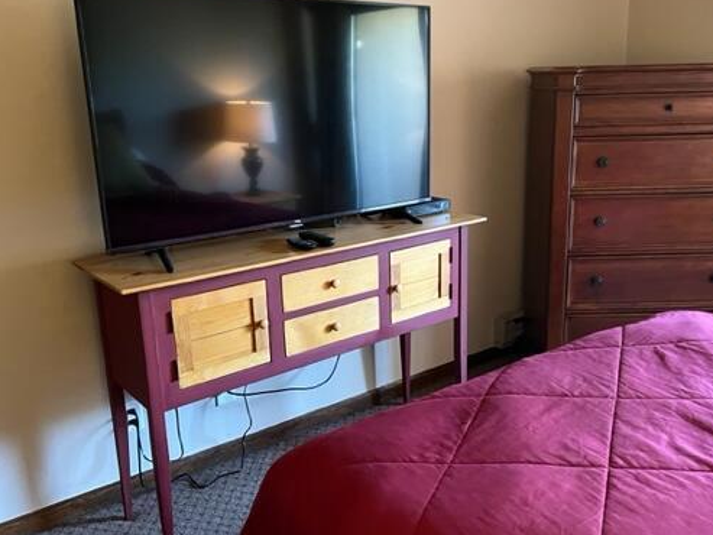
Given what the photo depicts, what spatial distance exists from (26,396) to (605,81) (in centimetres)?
244

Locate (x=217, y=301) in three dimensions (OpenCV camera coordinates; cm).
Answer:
(-40, 10, 204)

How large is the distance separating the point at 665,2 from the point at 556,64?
66cm

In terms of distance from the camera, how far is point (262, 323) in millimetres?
2130

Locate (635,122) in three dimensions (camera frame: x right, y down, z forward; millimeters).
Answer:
(1168, -608, 2894)

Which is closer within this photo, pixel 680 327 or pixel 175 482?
pixel 680 327

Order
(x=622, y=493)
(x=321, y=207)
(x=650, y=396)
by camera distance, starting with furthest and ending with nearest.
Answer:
(x=321, y=207), (x=650, y=396), (x=622, y=493)

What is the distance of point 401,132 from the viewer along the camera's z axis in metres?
2.58

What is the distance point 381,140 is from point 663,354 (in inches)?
48.3

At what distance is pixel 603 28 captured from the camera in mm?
3540

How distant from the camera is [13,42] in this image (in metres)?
2.01

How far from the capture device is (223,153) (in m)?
2.16

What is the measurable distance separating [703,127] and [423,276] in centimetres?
140

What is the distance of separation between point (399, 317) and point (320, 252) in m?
0.47

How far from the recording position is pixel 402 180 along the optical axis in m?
2.62

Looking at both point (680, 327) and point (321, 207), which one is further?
point (321, 207)

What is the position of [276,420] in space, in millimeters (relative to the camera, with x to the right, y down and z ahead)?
(-315, 607, 2830)

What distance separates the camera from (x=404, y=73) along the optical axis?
2.53 metres

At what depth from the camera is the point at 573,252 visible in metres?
3.06

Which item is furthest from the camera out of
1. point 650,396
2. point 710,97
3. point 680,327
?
point 710,97

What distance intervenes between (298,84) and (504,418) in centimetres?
129

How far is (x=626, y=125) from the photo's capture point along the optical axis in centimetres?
290

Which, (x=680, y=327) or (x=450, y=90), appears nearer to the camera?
(x=680, y=327)
